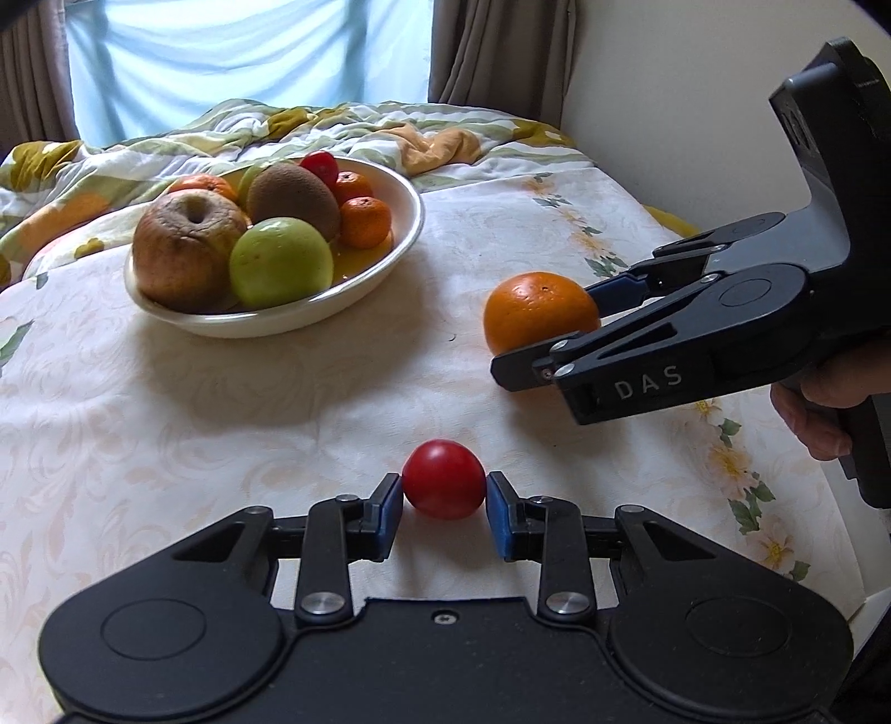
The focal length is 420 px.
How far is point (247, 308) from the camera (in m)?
0.185
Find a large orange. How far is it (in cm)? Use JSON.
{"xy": [533, 307], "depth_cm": 18.1}
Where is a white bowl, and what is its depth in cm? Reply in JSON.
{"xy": [406, 207], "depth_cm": 25.0}
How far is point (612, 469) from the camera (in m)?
0.183
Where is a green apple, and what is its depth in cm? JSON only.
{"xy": [279, 262], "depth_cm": 17.6}
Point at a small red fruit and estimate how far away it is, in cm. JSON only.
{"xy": [444, 478], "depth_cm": 13.9}
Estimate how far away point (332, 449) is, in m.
0.175
